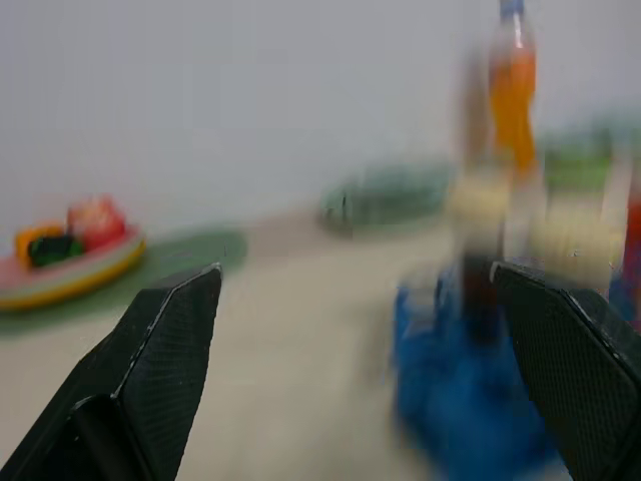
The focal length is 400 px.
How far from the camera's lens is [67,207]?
542mm

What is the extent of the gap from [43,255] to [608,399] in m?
0.53

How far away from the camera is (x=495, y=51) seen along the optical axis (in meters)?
0.57

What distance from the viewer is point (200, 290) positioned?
0.285 ft

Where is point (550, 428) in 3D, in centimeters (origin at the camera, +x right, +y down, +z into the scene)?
(4.5, 3.7, 7.7)

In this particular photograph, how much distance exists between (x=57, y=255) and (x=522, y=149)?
2.092 ft

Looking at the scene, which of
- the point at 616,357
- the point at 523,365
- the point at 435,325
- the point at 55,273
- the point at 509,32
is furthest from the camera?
the point at 509,32

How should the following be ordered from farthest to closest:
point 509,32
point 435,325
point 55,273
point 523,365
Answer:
point 509,32
point 55,273
point 435,325
point 523,365

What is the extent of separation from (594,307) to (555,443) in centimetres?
2.8

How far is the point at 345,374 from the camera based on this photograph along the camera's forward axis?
26.5 centimetres

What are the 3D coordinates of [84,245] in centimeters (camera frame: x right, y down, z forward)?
(-29.1, 0.4, 48.7)

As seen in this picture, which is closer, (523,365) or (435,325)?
(523,365)

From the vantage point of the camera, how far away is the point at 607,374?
0.202 feet

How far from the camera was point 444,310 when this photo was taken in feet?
0.81

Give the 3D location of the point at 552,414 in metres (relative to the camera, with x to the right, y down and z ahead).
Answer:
(0.045, 0.034, 0.077)

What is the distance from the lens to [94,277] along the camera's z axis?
0.44m

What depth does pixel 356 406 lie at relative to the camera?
238mm

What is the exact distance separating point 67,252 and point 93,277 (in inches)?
1.90

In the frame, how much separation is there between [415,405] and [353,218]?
339 mm

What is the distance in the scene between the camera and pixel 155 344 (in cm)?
6.6

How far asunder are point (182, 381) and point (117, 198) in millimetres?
559

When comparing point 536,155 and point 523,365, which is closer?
point 523,365
